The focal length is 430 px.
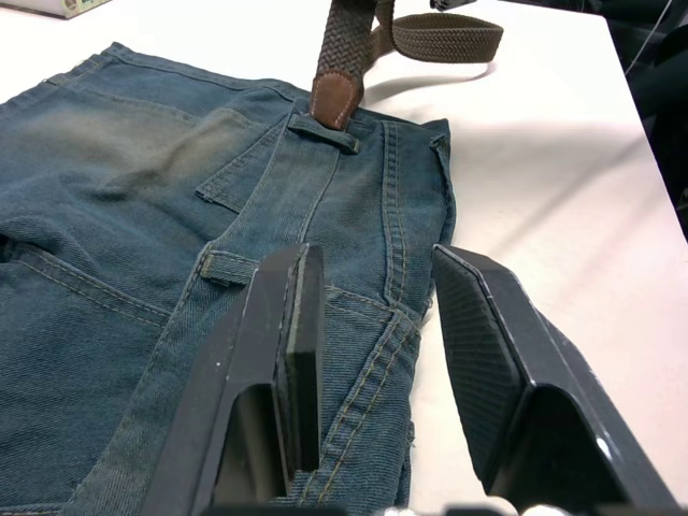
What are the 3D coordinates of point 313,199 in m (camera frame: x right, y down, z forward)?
(-0.018, -0.038, 0.273)

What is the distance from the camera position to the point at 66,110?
34.2 centimetres

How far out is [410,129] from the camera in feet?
1.096

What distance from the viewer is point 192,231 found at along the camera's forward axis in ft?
0.830

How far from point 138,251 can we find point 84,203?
0.061 meters

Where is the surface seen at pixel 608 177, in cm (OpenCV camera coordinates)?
(21.4, -6.4, 33.1)

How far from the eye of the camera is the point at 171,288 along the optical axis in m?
0.222

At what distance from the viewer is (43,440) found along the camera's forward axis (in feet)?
0.552

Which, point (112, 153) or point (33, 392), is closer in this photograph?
point (33, 392)

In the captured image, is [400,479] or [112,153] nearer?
[400,479]

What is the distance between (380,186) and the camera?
0.945ft

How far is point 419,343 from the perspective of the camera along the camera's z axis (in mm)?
216

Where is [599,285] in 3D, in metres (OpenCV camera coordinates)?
(0.157, 0.016, 0.253)

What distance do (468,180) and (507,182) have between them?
0.031 meters

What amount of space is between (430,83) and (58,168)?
0.331 meters

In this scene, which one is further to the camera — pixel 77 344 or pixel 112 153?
pixel 112 153

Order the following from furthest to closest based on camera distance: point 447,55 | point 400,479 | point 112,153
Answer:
1. point 447,55
2. point 112,153
3. point 400,479

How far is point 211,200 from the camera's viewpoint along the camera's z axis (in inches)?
10.70

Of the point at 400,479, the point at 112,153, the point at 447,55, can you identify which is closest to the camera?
the point at 400,479

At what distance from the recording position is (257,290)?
0.071 metres

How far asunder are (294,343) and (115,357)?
0.168 m

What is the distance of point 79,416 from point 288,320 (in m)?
0.161

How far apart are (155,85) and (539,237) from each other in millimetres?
345
